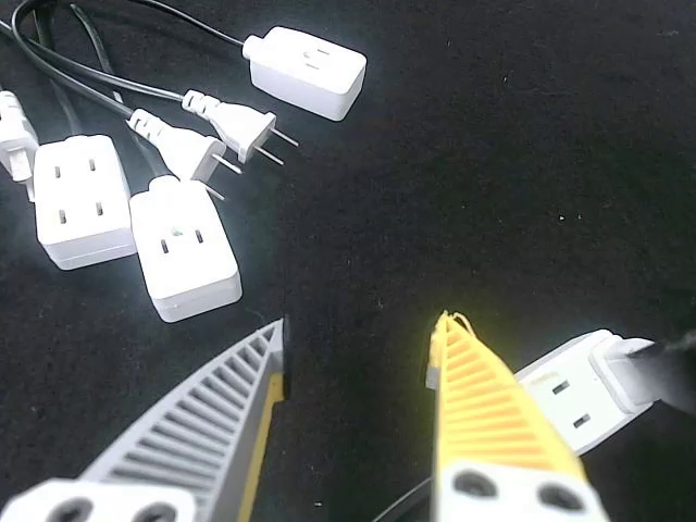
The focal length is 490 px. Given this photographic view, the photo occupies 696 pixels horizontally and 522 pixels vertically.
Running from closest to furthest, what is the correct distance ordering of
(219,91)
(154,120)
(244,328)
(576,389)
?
1. (576,389)
2. (244,328)
3. (154,120)
4. (219,91)

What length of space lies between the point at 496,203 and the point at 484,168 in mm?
20

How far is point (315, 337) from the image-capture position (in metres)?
0.18

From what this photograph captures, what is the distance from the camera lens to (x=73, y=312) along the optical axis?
0.572 feet

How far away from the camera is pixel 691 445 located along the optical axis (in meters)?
0.18

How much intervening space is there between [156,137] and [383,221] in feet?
0.33

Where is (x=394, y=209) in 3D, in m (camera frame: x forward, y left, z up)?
(0.212, -0.025, 0.019)

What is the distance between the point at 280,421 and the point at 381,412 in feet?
0.11

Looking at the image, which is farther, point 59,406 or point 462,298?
point 462,298

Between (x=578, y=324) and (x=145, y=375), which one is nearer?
(x=145, y=375)

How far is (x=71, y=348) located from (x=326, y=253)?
0.316ft

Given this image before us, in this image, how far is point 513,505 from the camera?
71 millimetres

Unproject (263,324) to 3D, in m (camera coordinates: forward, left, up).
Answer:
(0.180, 0.026, -0.026)

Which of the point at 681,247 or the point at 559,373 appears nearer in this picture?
the point at 559,373

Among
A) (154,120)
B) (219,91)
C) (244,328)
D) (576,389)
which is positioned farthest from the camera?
(219,91)

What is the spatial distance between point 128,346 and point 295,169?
9.9 centimetres

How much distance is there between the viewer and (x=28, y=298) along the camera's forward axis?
0.575 ft

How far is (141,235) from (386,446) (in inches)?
4.35

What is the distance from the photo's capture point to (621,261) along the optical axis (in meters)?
0.21

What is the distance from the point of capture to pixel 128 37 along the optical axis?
24.4 cm

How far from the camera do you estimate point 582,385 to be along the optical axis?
6.02 inches

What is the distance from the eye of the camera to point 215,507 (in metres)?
0.07

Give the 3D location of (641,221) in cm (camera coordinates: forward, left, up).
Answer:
(22.6, -13.9, 1.5)
